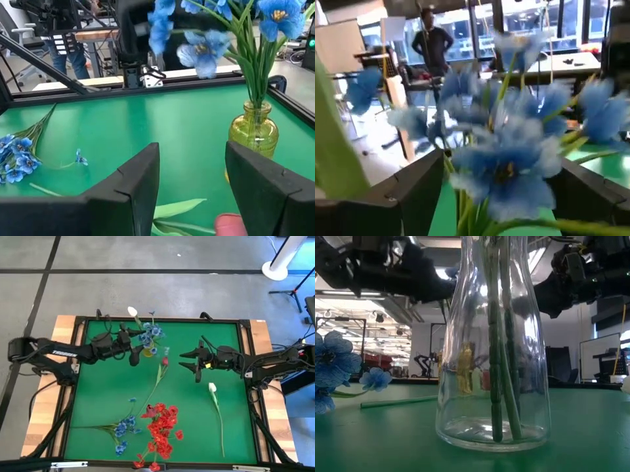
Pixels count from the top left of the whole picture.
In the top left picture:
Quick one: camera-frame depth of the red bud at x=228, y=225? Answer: Around 233 millimetres.
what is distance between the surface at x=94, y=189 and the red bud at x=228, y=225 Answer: Around 221 millimetres.
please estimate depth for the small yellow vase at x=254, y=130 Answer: Around 196 millimetres.
